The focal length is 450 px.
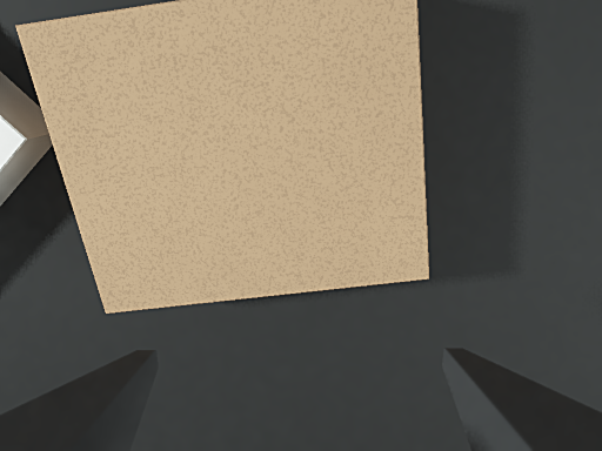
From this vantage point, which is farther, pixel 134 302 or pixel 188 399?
pixel 188 399

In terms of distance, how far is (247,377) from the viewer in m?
0.351

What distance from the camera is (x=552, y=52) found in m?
0.268

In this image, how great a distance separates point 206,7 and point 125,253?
13.7 cm

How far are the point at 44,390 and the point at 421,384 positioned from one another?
0.302 metres

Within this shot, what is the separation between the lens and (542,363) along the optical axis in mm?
340

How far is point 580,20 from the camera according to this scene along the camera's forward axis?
10.31 inches

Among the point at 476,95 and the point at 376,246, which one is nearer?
the point at 376,246

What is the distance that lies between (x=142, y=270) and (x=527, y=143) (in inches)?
9.85

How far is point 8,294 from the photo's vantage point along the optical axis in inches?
13.06

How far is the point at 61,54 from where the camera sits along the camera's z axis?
21.8 cm

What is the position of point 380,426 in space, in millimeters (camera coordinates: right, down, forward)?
(65, 164, 364)

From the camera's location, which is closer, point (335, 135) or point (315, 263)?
point (335, 135)

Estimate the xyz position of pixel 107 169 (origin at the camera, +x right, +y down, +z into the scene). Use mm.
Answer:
(-102, -30, 236)

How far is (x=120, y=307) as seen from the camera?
0.264m

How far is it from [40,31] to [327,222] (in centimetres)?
17.0

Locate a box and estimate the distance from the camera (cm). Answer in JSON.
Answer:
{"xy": [238, 146], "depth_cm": 23.1}

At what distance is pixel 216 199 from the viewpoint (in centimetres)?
24.0
